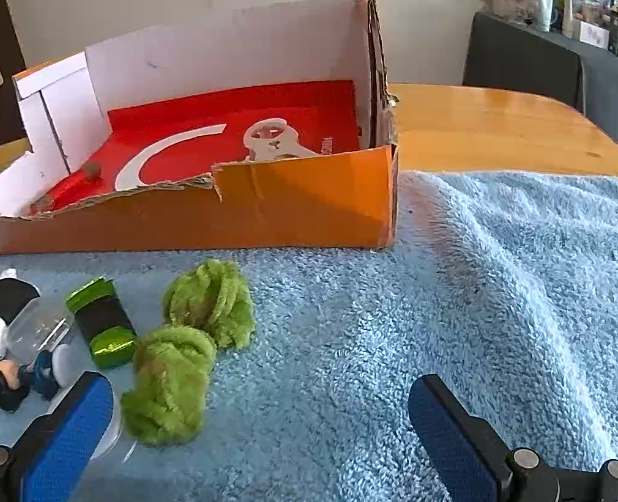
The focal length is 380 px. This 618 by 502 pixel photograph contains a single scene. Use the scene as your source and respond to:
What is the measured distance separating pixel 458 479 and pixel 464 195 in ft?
0.514

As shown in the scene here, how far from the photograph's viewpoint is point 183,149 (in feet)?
0.952

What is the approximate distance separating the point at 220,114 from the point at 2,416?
0.304m

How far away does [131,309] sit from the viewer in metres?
0.159

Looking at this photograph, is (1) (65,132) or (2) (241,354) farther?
(1) (65,132)

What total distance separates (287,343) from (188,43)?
295mm

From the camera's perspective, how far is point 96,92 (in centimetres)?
30.9

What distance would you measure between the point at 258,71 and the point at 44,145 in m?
0.198

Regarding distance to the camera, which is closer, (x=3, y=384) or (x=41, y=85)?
(x=3, y=384)

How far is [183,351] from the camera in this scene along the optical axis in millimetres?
118

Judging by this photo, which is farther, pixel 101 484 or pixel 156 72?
pixel 156 72

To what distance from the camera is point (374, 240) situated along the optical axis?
0.571 ft

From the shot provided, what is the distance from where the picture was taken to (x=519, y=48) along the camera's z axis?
77.7 centimetres

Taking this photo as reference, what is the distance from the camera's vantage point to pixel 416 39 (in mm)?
1107

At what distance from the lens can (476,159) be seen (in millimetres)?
255

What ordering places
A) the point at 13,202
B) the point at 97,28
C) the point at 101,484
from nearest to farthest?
1. the point at 101,484
2. the point at 13,202
3. the point at 97,28

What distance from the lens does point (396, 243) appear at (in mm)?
182

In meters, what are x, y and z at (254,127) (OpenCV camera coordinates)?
(-0.044, -0.106, 0.310)

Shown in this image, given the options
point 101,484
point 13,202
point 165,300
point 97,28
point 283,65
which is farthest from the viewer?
point 97,28

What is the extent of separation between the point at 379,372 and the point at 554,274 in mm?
102

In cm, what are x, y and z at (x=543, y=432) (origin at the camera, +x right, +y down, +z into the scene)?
(8.2, 5.7, 9.8)

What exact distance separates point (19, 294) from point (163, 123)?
23.8cm

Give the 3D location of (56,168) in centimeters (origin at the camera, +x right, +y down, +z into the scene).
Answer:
(-21.4, -7.7, 27.0)
